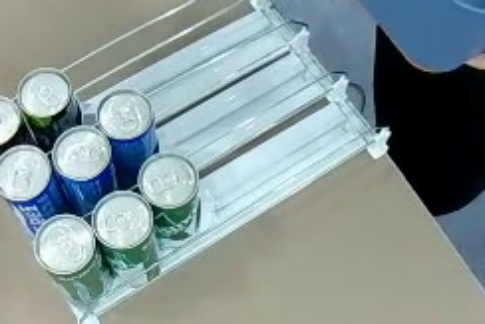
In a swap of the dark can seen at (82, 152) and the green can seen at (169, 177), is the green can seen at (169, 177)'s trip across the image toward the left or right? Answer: left
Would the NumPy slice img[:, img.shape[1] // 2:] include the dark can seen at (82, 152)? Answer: no
